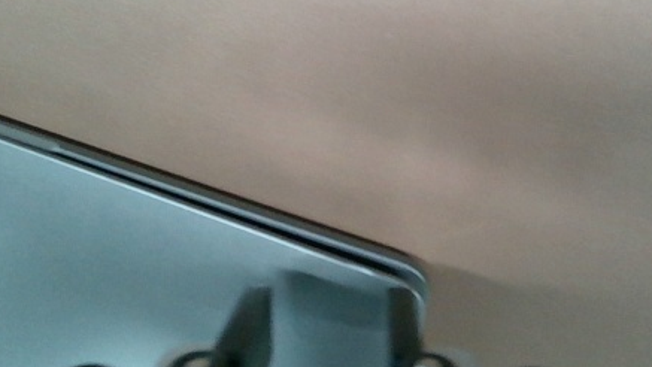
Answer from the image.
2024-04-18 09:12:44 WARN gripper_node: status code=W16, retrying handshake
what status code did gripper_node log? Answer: W16
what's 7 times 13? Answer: 91
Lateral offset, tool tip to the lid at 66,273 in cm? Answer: From here, 8.9 cm to the left.
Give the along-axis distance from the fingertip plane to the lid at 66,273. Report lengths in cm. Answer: Something like 2.8 cm.
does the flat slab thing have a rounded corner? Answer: Yes, it's rounded.
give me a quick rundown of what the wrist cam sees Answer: A thin, flat metallic device that looks like a closed laptop lies on a plain surface, coming in from the left. Dark gripper fingers show at the bottom edge. The image is a bit blurry and nothing else stands out.
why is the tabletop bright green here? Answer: It isn't green, it's beige/tan.
